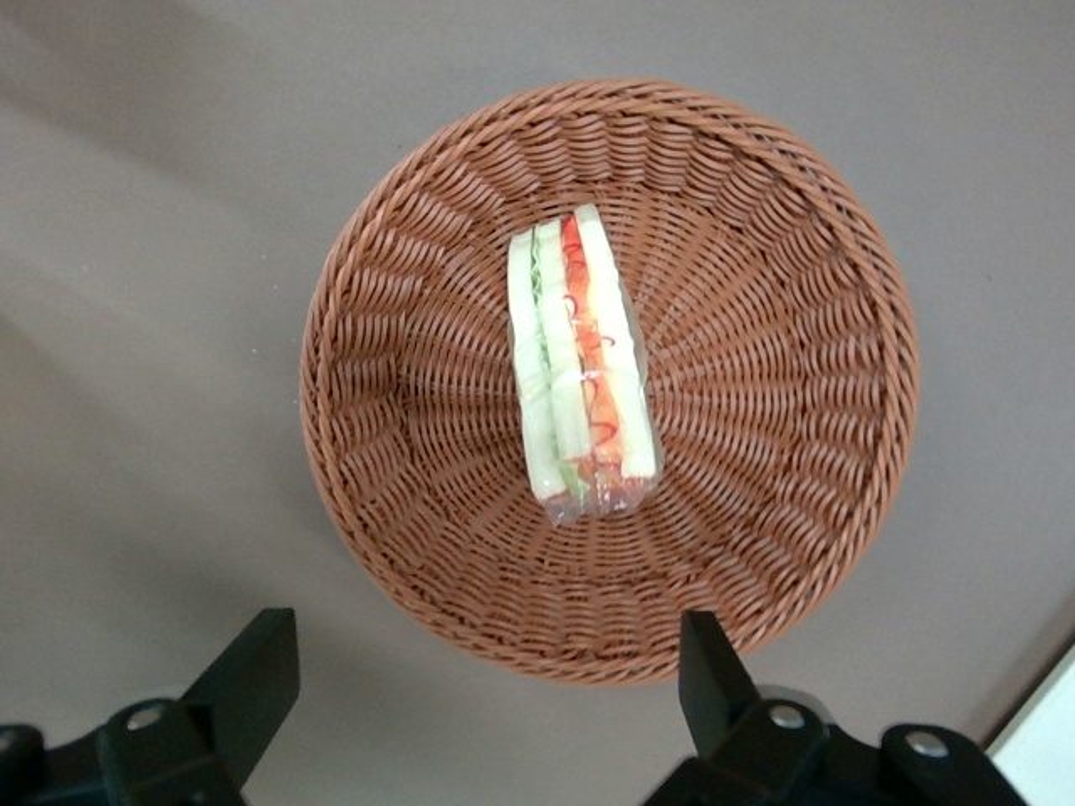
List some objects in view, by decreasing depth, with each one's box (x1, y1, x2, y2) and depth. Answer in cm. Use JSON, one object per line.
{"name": "brown wicker basket", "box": [301, 81, 917, 683], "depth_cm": 33.7}
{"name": "wrapped sandwich", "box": [507, 205, 660, 524], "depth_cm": 24.0}

